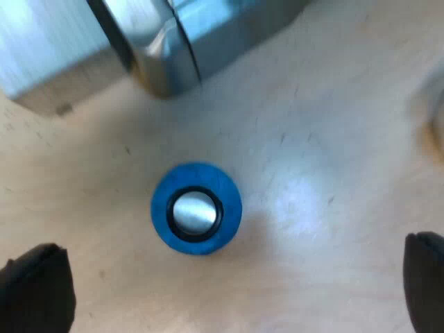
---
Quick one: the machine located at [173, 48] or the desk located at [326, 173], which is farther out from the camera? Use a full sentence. In this photo, of the desk located at [326, 173] and the machine located at [173, 48], the more distant one is the desk.
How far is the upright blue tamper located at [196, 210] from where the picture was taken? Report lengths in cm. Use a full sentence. The camera is separated from the upright blue tamper located at [196, 210] by 23.1 cm.
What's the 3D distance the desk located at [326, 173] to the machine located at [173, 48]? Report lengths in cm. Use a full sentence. The direct distance between the desk located at [326, 173] and the machine located at [173, 48] works out to 11.5 cm.
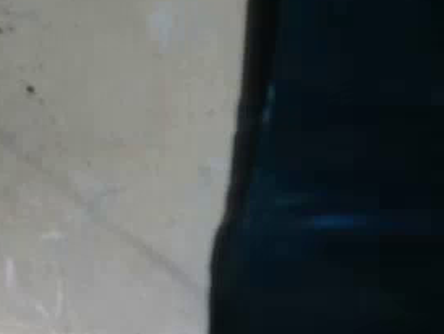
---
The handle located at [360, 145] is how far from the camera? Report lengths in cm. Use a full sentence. Measured from the camera, the handle located at [360, 145] is 8.7 cm away.
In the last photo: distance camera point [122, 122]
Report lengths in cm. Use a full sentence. The camera sees point [122, 122] at a depth of 14.3 cm.
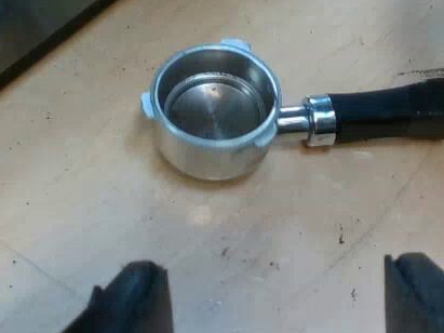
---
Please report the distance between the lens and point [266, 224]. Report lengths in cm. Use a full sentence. Point [266, 224] has a depth from the camera of 31.4 cm.
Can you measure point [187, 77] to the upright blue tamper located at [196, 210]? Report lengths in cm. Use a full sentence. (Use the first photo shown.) distance from point [187, 77] to the upright blue tamper located at [196, 210] is roughly 7.1 cm
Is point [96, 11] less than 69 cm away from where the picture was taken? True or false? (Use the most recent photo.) true
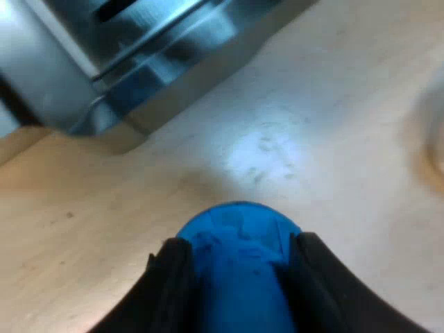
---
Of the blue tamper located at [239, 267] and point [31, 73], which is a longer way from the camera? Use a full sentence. Of the blue tamper located at [239, 267] and point [31, 73], the one sitting further away is point [31, 73].
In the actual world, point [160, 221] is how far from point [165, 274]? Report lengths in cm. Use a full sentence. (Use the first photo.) A string stretched from point [160, 221] to point [165, 274] would measure 3.3 cm.
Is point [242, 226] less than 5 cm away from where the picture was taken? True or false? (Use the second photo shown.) false
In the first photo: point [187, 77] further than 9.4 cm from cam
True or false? true
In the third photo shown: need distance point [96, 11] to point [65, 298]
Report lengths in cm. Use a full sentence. Taking depth into account, point [96, 11] and point [65, 298] are 16.0 cm apart.
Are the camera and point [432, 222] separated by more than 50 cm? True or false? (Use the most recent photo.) false
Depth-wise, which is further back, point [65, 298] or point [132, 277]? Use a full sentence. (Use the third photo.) Ranking point [65, 298] and point [132, 277] by depth, the farther comes out as point [65, 298].
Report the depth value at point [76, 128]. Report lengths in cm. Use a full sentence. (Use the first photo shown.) The depth at point [76, 128] is 23.3 cm.
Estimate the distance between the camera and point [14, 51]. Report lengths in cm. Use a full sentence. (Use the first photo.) The camera is separated from point [14, 51] by 17.7 cm.
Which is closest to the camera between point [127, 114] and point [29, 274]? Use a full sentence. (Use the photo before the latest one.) Between point [127, 114] and point [29, 274], the one that comes first in depth is point [29, 274].
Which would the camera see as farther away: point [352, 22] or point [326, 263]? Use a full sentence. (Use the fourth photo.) Comparing how far point [352, 22] and point [326, 263] are from the camera, the farther is point [352, 22].
